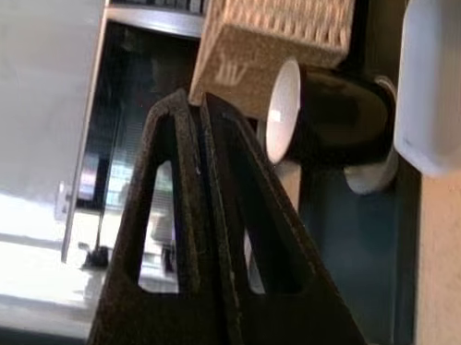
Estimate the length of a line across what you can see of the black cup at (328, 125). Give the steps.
Physical size ≈ 8.4 cm
Edges: (326, 166), (333, 70)
Apparent size = sqrt((333 - 326)^2 + (166 - 70)^2) = 96 px
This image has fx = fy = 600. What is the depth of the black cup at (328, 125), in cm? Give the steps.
Distance from the camera = focal length * physical size / apparent size = 600 * 8.4 / 96 = 52.5 cm
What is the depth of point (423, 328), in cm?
44.7
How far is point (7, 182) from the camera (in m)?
1.402
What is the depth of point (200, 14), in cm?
96.5
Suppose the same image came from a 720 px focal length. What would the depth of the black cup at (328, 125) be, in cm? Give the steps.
Distance from the camera = focal length * physical size / apparent size = 720 * 8.4 / 96 = 63.0 cm
